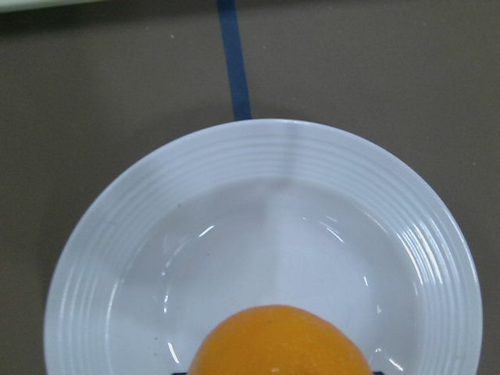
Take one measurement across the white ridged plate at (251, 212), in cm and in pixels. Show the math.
Actual size ≈ 19.9 cm
Opposite edges: (66, 247), (467, 247)
Size in pixels = 467 - 66 = 401 px
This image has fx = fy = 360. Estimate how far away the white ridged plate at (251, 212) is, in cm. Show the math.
Depth = focal length × actual size / size in pixels = 360 × 19.9 / 401 = 17.9 cm
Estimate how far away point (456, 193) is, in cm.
21.7
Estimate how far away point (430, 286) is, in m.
0.190
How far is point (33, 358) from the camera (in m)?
0.214
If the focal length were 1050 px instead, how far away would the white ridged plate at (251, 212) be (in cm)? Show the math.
Depth = focal length × actual size / size in pixels = 1050 × 19.9 / 401 = 52.1 cm
